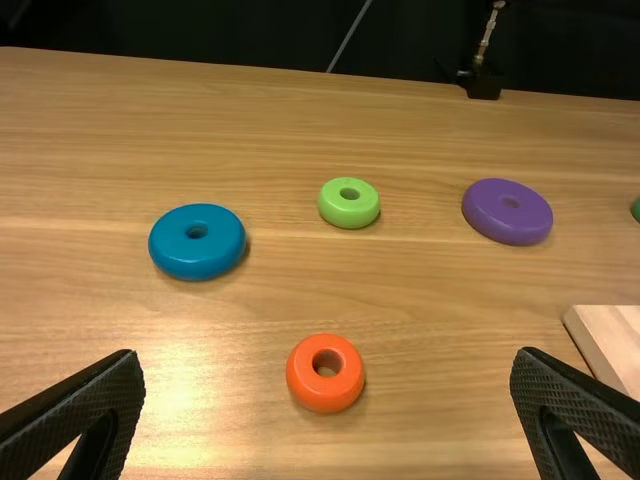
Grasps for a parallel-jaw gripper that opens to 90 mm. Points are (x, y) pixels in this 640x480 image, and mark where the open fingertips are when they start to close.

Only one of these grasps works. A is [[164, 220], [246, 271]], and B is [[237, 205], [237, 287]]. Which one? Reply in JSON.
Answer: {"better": "A", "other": "slips"}

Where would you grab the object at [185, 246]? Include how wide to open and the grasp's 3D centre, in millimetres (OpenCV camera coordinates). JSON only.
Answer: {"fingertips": [[134, 256], [259, 237]], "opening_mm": 88, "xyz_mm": [-90, 6, 284]}

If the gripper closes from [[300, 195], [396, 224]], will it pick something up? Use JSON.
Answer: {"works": true}

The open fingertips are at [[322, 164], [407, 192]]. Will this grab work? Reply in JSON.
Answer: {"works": false, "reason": "misses"}

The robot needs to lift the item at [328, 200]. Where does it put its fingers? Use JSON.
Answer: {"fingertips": [[305, 201], [390, 216]]}

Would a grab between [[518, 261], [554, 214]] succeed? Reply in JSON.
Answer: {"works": false, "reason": "slips"}

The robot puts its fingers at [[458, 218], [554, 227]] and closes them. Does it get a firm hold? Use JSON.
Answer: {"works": true}

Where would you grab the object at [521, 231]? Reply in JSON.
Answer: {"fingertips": [[456, 195], [554, 238]]}

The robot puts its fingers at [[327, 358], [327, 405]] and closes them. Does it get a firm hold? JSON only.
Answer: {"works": false, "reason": "too_narrow"}

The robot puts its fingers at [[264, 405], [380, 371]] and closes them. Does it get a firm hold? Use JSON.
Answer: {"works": true}

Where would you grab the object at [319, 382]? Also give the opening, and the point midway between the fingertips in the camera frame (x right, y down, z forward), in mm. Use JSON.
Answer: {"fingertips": [[268, 367], [379, 394]], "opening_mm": 63, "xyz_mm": [0, 80, 218]}

